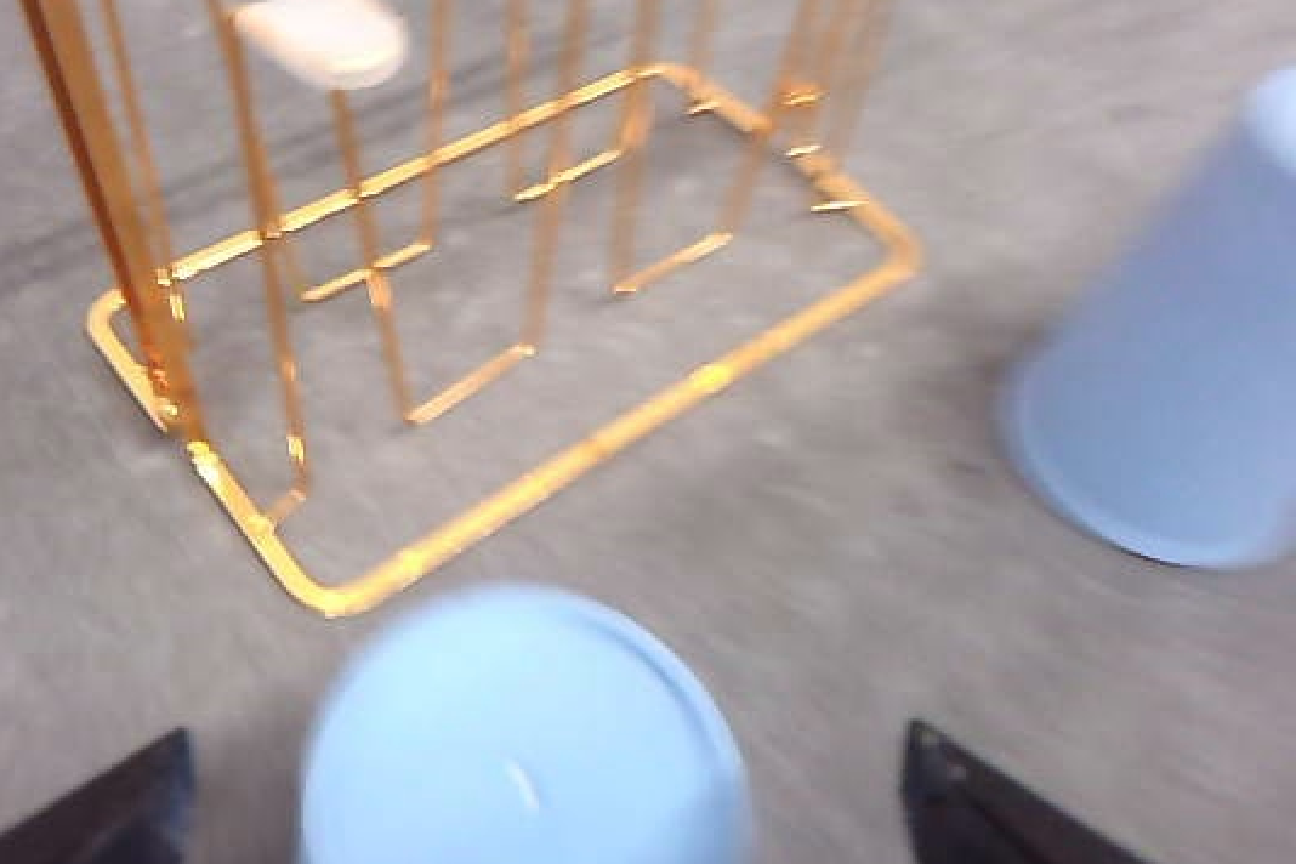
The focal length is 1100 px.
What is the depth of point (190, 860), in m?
0.240
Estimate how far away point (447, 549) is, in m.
0.288
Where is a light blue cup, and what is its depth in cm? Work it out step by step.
Position in the image: (527, 836)
Endpoints: (302, 833), (748, 833)
Size in pixels = 748 - 302 = 446 px
Real size ≈ 5.8 cm
Depth = focal length × real size / size in pixels = 1100 × 5.8 / 446 = 14.3 cm
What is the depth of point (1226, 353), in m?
0.255
